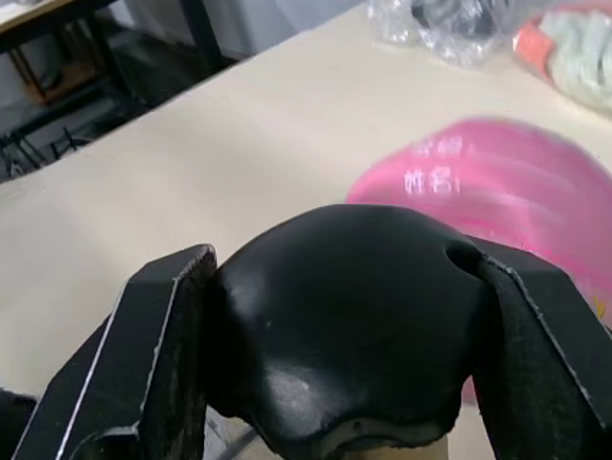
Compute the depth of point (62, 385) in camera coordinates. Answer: 6.3 cm
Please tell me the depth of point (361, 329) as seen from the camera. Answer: 7.4 cm
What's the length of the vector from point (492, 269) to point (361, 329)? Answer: 2.3 cm
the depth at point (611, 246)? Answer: 29.5 cm
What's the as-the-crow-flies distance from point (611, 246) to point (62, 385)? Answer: 29.7 cm
